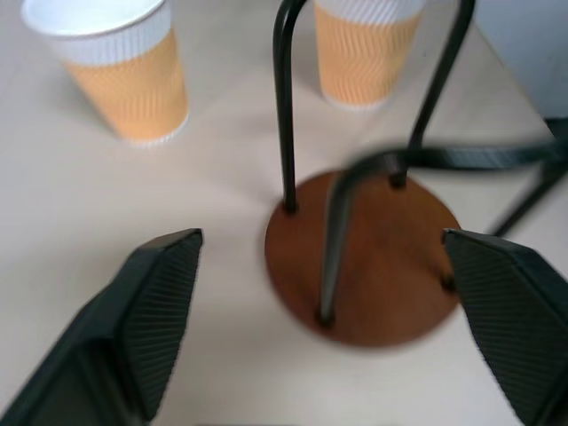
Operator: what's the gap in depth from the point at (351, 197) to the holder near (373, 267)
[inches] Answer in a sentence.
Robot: The distance from the camera to the holder near (373, 267) exceeds that to the point at (351, 197) by 3.5 inches.
